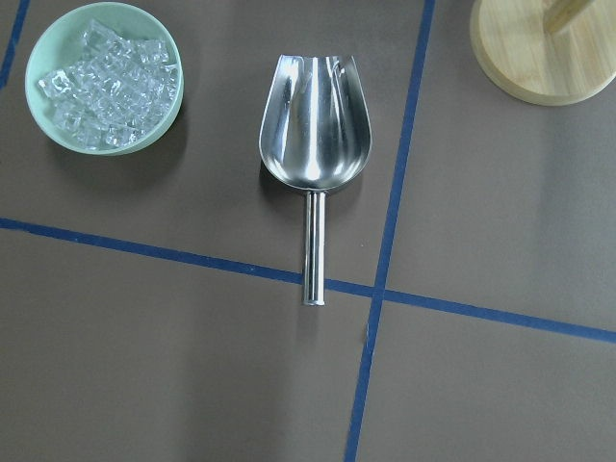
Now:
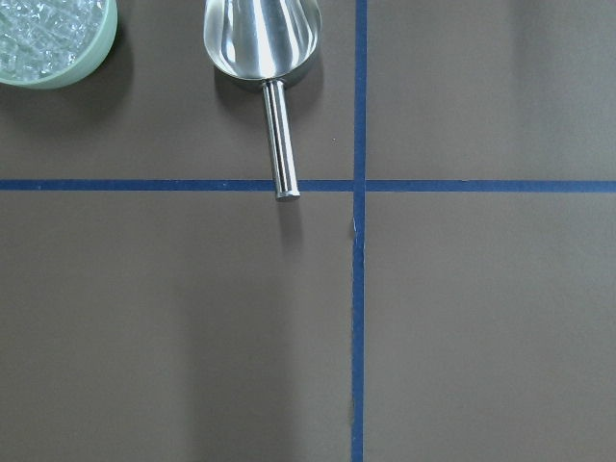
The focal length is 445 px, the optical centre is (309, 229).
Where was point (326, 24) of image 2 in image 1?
[373, 141]
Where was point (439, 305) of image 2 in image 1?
[434, 422]
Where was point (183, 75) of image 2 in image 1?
[231, 159]
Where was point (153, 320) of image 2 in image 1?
[161, 387]
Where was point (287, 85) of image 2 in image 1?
[329, 194]
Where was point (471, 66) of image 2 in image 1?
[499, 201]
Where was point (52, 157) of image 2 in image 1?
[94, 213]
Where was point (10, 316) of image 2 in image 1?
[24, 358]
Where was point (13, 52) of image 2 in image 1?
[79, 115]
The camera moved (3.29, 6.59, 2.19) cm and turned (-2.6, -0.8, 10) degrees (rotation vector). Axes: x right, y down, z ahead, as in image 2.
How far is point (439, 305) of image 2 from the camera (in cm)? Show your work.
Match in image 1: (434, 422)
Lens distortion: small
Corrected for the turn = (434, 422) rotated by (2.6, 0.8, -10) degrees = (468, 375)
Shift in y = 375 − 305 = 70 px
Pixels from centre = 375 − 229 = 146 px
Depth = (focal length × move down − pixels from centre × move ahead) ÷ shift = (445 × 6.59 − 146 × 2.19) ÷ 70 = (2932.55 − 319.74) ÷ 70 = 2612.81 ÷ 70 = 37.3 cm
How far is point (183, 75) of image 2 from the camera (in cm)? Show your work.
Match in image 1: (231, 159)
Lens distortion: small
Corrected for the turn = (231, 159) rotated by (2.6, 0.8, -10) degrees = (224, 153)
Shift in y = 153 − 75 = 78 px
Pixels from centre = 153 − 229 = -76 px
Depth = (focal length × move down − pixels from centre × move ahead) ÷ shift = (445 × 6.59 − (-76) × 2.19) ÷ 78 = (2932.55 − (-166.44)) ÷ 78 = 3098.99 ÷ 78 = 39.7 cm
